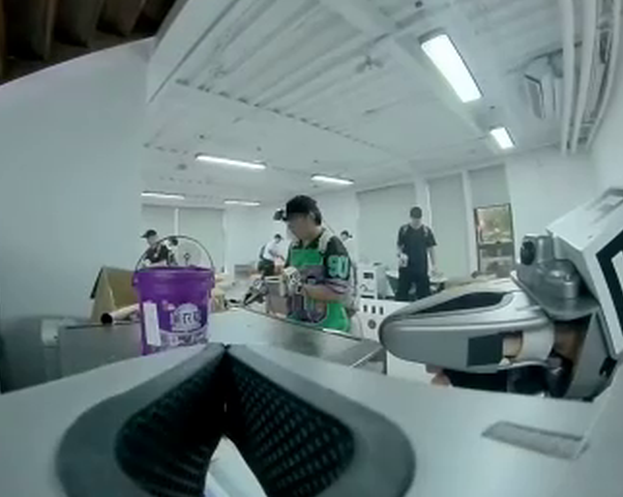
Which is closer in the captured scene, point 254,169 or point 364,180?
point 254,169

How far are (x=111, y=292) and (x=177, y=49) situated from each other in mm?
1614

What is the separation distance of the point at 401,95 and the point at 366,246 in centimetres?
319.6

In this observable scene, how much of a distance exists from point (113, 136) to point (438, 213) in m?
5.53

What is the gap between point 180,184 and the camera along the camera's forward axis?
13.657ft

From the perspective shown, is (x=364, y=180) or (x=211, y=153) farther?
(x=364, y=180)

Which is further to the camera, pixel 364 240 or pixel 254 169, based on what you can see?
pixel 364 240

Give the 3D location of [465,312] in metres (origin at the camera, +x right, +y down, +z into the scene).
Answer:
(0.103, 0.043, 0.199)

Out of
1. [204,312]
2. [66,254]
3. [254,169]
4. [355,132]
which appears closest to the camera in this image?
[204,312]

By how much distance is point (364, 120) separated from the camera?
3566 millimetres

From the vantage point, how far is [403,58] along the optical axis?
2.00 m

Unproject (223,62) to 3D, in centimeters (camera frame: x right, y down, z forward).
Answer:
(-67.8, -159.8, 211.3)

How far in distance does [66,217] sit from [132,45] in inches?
48.75

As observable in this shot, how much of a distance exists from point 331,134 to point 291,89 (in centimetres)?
128.9

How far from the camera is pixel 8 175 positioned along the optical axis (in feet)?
2.97

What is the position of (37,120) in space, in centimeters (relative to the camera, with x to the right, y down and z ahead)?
(-139.9, -65.2, 98.4)

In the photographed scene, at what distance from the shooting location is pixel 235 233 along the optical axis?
17.268ft

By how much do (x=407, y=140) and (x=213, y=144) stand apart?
9.417 ft

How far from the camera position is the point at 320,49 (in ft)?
7.00

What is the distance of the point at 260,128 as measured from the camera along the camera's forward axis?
353.9cm

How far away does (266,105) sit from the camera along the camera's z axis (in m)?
3.06

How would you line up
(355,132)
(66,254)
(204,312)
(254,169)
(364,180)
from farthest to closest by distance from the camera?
(364,180) → (254,169) → (355,132) → (66,254) → (204,312)

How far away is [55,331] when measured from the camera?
97.6 cm
